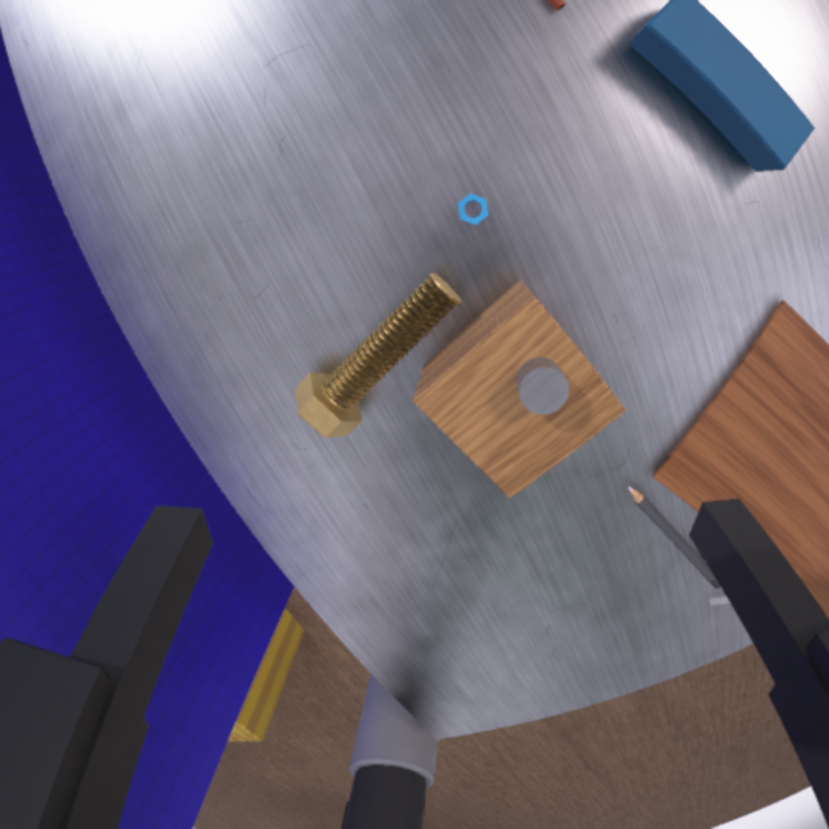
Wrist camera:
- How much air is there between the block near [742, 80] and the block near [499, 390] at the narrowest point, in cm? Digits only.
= 12.9
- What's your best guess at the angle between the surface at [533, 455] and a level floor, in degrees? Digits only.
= 0
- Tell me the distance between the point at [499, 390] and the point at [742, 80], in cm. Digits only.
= 18.3
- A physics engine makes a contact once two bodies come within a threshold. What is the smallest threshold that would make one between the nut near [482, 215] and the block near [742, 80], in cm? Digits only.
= 11.0
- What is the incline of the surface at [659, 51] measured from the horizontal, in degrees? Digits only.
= 90
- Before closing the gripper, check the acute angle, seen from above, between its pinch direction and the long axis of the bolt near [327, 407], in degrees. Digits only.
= 46
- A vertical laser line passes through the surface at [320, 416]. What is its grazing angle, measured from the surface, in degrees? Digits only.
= 90
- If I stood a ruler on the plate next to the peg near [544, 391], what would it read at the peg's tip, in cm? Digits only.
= 1.3
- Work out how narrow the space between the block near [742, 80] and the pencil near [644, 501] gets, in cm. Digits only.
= 18.7
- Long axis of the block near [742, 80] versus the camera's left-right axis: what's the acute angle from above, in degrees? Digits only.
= 37
